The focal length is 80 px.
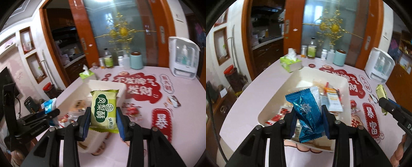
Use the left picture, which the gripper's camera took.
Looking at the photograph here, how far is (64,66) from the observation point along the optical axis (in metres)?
1.161

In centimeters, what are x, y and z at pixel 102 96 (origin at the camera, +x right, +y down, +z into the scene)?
(-0.2, 1.2, 11.5)

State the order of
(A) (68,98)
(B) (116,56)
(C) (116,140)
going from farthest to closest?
(B) (116,56) > (A) (68,98) > (C) (116,140)

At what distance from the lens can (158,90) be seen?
0.322 m

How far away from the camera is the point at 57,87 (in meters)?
1.338

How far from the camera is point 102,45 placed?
0.632 meters

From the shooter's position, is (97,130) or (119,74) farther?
(119,74)

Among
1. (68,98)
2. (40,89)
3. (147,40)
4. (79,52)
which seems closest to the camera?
(68,98)

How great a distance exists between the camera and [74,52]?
1462mm

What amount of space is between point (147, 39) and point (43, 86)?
1.645 metres

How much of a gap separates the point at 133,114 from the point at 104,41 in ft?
2.034

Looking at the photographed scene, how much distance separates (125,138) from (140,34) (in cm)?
65.6

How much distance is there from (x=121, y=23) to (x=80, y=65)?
1.247 metres

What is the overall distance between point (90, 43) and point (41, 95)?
1.268 meters

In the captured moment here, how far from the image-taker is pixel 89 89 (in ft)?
1.401

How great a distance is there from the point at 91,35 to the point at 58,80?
1.009 metres

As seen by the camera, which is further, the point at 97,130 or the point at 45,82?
the point at 45,82

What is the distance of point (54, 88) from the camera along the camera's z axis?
1.155m

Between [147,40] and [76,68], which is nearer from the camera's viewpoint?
[147,40]

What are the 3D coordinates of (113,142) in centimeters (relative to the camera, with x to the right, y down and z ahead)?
(3.2, 17.1, 20.2)

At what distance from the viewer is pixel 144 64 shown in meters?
0.589

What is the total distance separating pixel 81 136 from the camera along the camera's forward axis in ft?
0.209

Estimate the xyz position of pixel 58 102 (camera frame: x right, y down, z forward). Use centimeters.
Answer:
(-27.5, 8.7, 42.6)
